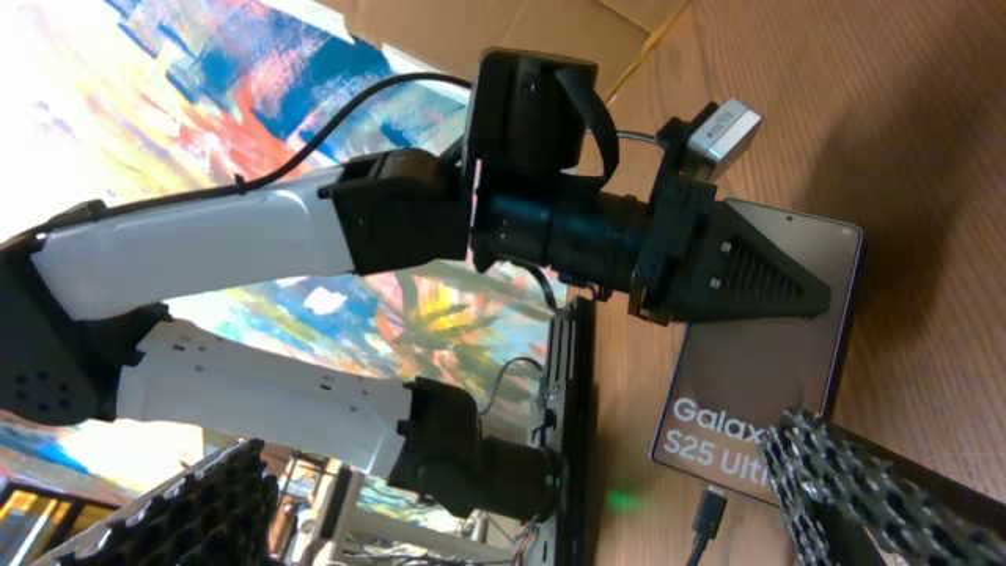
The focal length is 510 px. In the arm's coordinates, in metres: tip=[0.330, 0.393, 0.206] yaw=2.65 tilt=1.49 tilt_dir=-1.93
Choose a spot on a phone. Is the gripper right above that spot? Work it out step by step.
Phone: at (760, 367)
Going straight down, the gripper lands: below the image
Gap right in the image ~ -0.021 m
Gap up in the image ~ 0.141 m
Image right, in the arm's axes = (cos(yaw), sin(yaw)) = (cos(2.65), sin(2.65)) = (-0.882, 0.472)
Image up, in the arm's axes = (-sin(yaw), cos(yaw)) = (-0.472, -0.882)
Move = gap right * image right + gap up * image up = -0.021 * (-0.882, 0.472) + 0.141 * (-0.472, -0.882) = (-0.048, -0.134) m
Target = tip + move = (0.330, 0.393) + (-0.048, -0.134) = (0.282, 0.259) m
Length of the move = sqrt((-0.048)**2 + (-0.134)**2) = 0.142 m
Lined up (within 0.02 m)? 0.142 >= 0.02, so no
